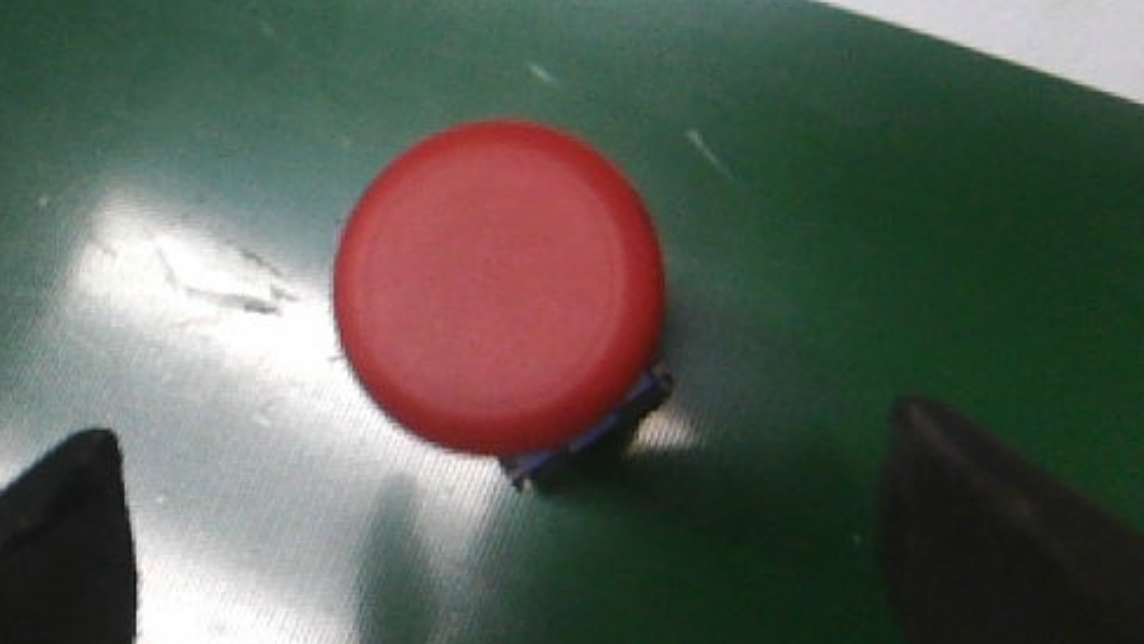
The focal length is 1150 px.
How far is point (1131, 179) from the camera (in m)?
0.196
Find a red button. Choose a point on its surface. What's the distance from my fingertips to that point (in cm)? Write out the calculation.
Where the fingertips would meet: pixel (522, 506), depth ≈ 11.7 cm
Red button: pixel (496, 273), depth ≈ 11.6 cm
Ahead = object depth − fingertip depth = 11.6 − 11.7 = -0.1 cm
Right of the fingertips ≈ -0.3 cm
Down from the fingertips ≈ -2.3 cm
Total distance = √(ahead² + right² + down²) = √((-0.1)² + (-0.3)² + (-2.3)²) = 2.3 cm
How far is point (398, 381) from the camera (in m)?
0.115
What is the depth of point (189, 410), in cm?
20.4
